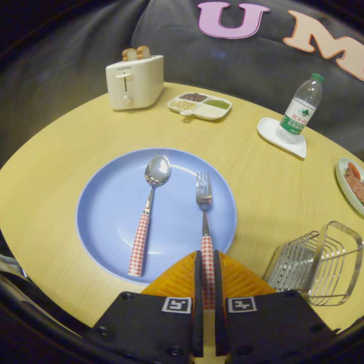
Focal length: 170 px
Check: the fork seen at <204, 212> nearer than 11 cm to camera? nope
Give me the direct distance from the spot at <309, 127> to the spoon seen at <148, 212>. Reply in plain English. Straight line: 64.1 cm.
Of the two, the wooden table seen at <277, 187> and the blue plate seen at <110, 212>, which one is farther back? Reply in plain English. I think the wooden table.
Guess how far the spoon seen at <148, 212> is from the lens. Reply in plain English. Somewhere near 21.5 cm.
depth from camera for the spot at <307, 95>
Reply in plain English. Close to 23.1 cm.
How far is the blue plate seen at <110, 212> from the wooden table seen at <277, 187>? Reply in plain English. It's about 27.2 cm.
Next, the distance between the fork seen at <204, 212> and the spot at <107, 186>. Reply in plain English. Roughly 15.3 cm in a straight line.
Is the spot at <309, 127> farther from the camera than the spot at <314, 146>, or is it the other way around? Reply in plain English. The more distant is the spot at <309, 127>.
